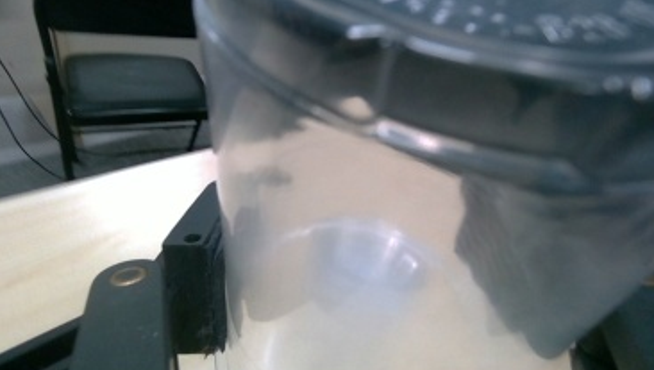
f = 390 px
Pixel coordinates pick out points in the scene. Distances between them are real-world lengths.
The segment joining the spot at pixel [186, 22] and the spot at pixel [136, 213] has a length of 70.2 cm.
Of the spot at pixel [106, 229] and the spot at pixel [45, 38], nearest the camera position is the spot at pixel [106, 229].
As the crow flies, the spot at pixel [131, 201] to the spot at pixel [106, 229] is 4.8 cm.
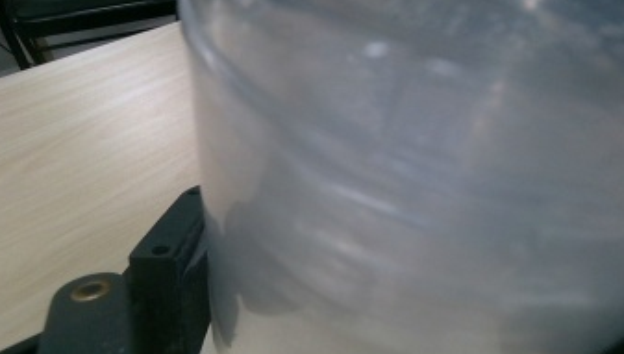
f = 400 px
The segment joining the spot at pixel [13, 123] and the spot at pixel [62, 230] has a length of 11.0 cm.
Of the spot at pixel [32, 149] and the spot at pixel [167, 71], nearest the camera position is the spot at pixel [32, 149].
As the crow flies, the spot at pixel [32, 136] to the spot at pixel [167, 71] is 11.2 cm.
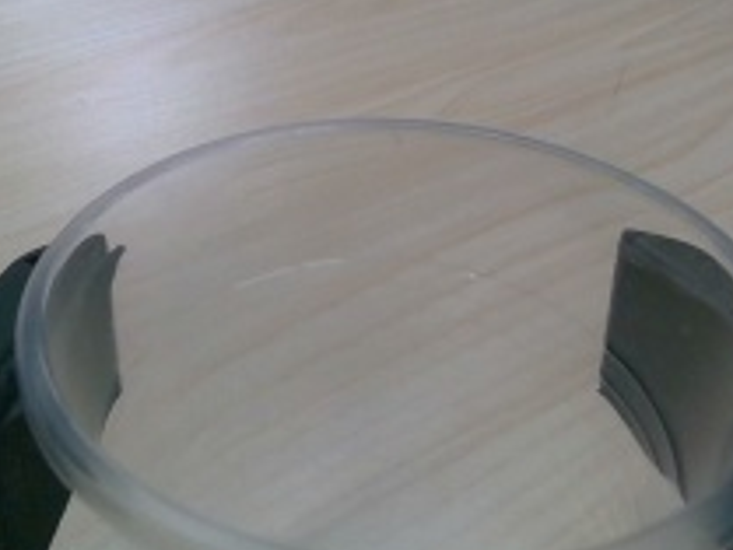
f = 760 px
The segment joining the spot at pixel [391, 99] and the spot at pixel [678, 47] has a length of 13.8 cm.
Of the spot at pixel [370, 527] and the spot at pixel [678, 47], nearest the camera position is the spot at pixel [370, 527].
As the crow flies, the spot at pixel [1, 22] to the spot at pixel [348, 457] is 20.3 cm.
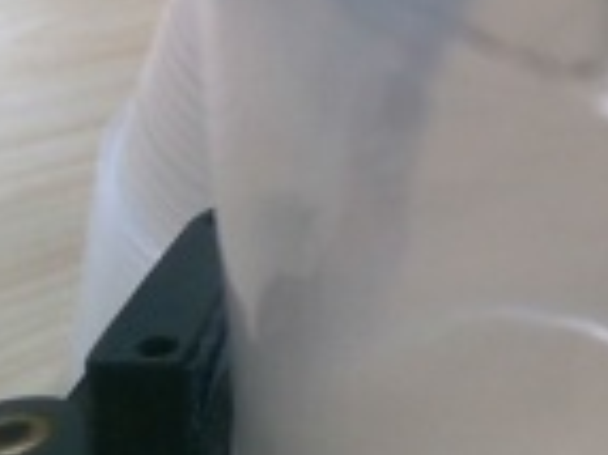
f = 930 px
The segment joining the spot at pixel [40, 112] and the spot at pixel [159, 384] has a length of 28.1 cm.
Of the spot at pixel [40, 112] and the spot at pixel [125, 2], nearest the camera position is the spot at pixel [40, 112].
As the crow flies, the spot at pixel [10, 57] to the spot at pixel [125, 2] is 6.2 cm.
